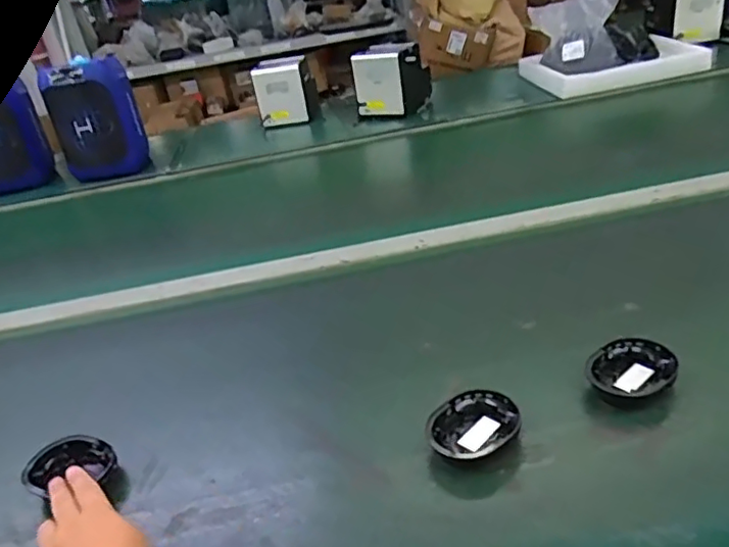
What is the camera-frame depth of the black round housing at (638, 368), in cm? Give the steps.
Edges: (585, 371), (678, 371)
Actual span across the view: about 9.3 cm
Span in the image = 678 - 585 = 93 px
Focal length: about 600 px
Distance from the camera = focal length * actual span / span in the image = 600 * 9.3 / 93 = 60.0 cm
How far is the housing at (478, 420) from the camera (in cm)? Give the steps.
Edges: (425, 426), (520, 426)
Actual span across the view: about 8.9 cm
Span in the image = 520 - 425 = 95 px
Distance from the camera = focal length * actual span / span in the image = 600 * 8.9 / 95 = 56.2 cm
